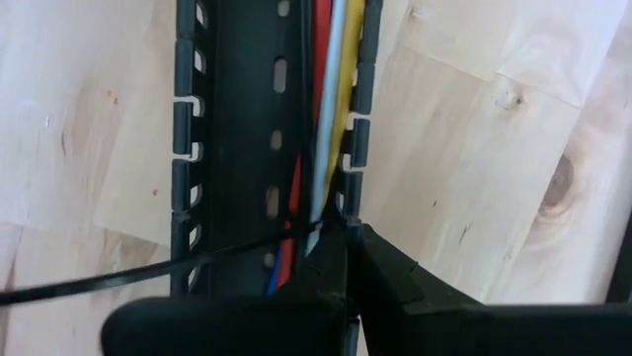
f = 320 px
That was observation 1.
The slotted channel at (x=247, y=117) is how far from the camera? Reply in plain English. The slotted channel at (x=247, y=117) sits about 11.3 centimetres away.
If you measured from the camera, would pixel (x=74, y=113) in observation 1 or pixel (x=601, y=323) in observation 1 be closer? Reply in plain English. Pixel (x=601, y=323) in observation 1, I think.
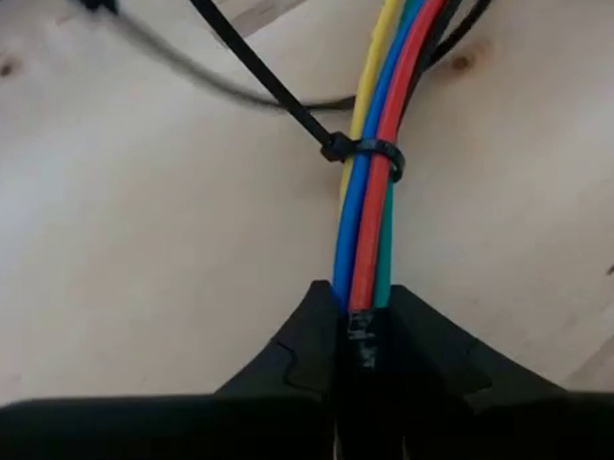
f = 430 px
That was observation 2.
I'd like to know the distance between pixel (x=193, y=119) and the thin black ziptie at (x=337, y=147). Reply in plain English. It comes to 6.4 centimetres.
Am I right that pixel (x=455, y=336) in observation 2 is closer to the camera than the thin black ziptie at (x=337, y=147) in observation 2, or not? yes
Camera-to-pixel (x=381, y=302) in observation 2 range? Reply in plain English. 9.4 centimetres or so.
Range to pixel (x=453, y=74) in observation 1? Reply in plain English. 12.3 centimetres or so.
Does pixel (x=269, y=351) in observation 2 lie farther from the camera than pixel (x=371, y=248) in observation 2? no
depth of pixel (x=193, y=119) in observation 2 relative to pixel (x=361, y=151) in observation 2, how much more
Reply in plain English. 4.5 centimetres behind.
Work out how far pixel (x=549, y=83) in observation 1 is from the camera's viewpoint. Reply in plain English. It's roughly 12.7 centimetres from the lens.
